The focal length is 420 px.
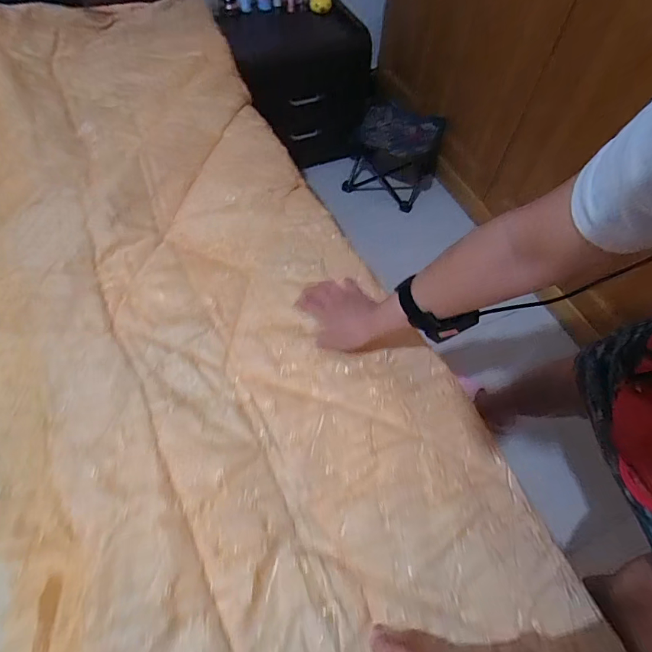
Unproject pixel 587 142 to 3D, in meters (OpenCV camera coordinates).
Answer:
(0.733, -0.516, 1.156)

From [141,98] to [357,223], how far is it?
879 mm

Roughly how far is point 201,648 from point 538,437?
0.974m

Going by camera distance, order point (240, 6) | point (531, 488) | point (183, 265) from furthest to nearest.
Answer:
point (240, 6), point (531, 488), point (183, 265)

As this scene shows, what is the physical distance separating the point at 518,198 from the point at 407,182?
0.418 meters

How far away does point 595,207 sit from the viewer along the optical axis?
303 mm

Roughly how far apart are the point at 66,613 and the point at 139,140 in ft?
2.837

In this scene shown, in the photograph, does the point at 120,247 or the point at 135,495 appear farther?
the point at 120,247

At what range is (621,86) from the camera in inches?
41.03

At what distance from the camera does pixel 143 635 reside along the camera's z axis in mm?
449

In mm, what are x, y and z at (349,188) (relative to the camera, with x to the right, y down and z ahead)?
(95, -548, 1654)

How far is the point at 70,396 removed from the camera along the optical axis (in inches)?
24.17

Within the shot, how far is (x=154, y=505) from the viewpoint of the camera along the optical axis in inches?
20.79

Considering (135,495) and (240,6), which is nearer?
(135,495)

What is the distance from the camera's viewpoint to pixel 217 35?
1.201 m

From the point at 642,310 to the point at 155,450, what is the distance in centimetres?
134.5

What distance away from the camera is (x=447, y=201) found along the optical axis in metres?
1.658

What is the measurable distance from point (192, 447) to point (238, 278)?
0.976 ft

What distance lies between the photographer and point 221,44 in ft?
3.863

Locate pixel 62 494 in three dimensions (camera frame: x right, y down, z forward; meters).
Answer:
(-0.335, 0.214, 0.539)

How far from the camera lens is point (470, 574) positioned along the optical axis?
49.6cm

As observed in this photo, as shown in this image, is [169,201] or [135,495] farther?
[169,201]

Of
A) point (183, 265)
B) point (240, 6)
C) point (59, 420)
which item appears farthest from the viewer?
point (240, 6)
